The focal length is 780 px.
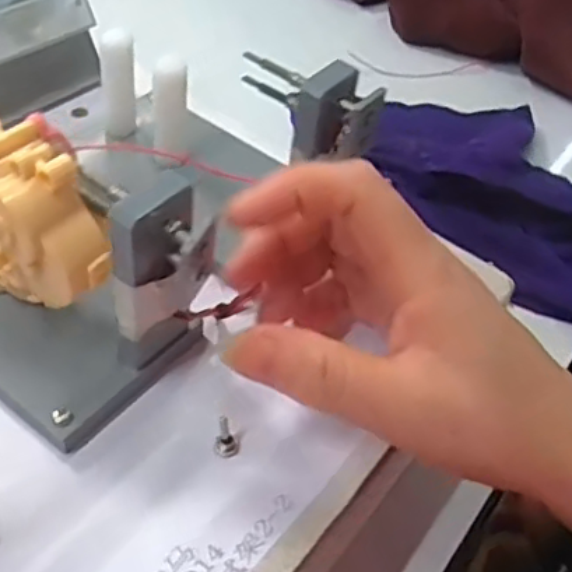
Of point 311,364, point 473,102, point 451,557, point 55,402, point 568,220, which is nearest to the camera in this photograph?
point 311,364

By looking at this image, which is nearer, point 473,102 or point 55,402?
point 55,402

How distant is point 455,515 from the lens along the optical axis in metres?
0.34

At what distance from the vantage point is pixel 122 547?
9.85 inches

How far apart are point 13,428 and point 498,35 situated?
0.47m

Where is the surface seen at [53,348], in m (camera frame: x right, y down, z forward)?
(-0.083, 0.022, 0.285)

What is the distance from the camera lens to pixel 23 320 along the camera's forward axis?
291mm

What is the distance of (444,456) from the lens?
24.5 centimetres

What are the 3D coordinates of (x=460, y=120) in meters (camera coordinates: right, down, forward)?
(0.121, -0.114, 0.531)

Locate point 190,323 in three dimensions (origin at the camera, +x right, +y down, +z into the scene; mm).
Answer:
(-36, 14, 301)

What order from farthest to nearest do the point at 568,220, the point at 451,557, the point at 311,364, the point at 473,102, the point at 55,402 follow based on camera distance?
1. the point at 473,102
2. the point at 568,220
3. the point at 451,557
4. the point at 55,402
5. the point at 311,364

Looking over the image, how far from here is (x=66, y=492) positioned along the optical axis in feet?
0.85

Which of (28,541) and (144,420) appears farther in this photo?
(144,420)

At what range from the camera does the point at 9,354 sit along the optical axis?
0.28 m

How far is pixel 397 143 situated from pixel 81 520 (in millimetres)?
325

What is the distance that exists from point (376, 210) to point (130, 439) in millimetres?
117

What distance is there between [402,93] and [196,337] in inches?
12.78

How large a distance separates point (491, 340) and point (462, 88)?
0.36 m

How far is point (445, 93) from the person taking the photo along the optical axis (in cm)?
56.4

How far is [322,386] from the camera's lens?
0.782 feet

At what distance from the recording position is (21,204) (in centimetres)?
23.8

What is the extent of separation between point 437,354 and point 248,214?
7.4 cm

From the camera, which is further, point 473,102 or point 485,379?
point 473,102
